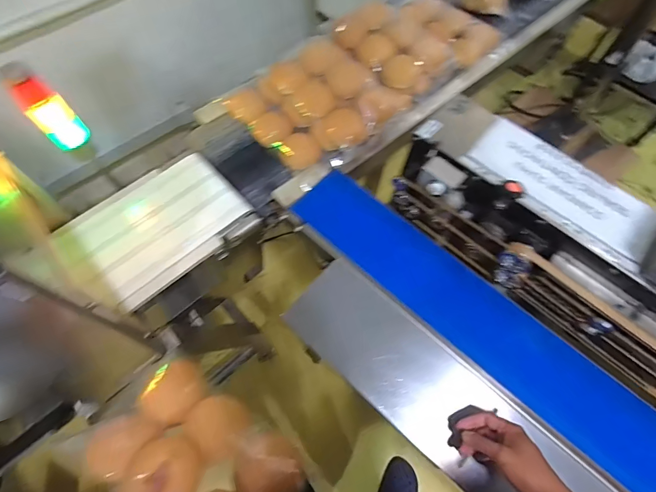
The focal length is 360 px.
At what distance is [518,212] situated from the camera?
0.605 meters

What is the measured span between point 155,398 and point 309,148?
2.021 ft

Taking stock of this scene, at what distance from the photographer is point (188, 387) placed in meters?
0.608

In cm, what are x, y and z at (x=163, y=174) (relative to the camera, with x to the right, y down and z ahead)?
(-37.8, -16.3, 83.8)

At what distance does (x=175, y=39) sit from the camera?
1192mm

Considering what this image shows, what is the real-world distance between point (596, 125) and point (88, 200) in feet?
7.482

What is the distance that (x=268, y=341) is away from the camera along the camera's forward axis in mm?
1332

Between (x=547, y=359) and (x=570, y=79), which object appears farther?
(x=570, y=79)

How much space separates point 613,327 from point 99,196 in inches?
52.55

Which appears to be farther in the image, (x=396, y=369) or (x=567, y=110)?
(x=567, y=110)

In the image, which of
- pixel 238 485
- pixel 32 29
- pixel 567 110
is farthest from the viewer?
pixel 567 110

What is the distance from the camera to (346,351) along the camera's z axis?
23.83 inches

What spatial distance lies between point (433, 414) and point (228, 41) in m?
1.317

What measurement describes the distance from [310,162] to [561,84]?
6.681 ft

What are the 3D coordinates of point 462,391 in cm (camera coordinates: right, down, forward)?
(21.5, 23.3, 58.4)

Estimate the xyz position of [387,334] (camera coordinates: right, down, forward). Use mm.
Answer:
(101, 149, 617)

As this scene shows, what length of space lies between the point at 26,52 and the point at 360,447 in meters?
1.493

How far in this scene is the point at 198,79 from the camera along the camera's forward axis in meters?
1.288

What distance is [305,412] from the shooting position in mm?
1272

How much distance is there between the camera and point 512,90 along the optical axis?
6.445ft

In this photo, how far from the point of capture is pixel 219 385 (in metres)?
1.235

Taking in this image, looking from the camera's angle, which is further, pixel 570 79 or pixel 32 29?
pixel 570 79

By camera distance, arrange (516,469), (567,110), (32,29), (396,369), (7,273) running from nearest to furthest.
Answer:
(7,273) < (516,469) < (396,369) < (32,29) < (567,110)
